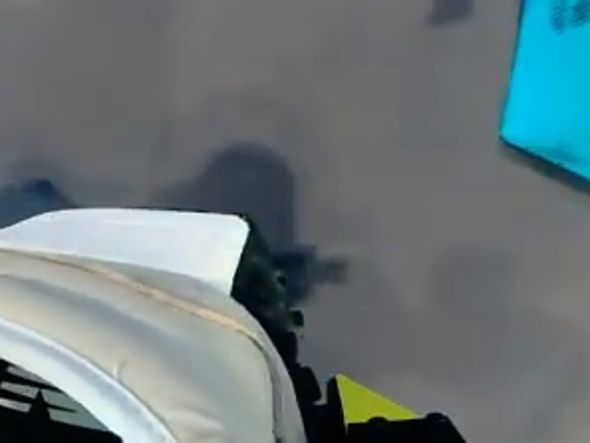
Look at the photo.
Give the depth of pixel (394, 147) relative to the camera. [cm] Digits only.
29.0
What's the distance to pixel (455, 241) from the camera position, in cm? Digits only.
30.5
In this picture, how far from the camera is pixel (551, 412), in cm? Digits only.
34.4
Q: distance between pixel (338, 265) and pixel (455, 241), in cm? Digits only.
9.4
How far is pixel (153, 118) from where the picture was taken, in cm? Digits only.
27.3
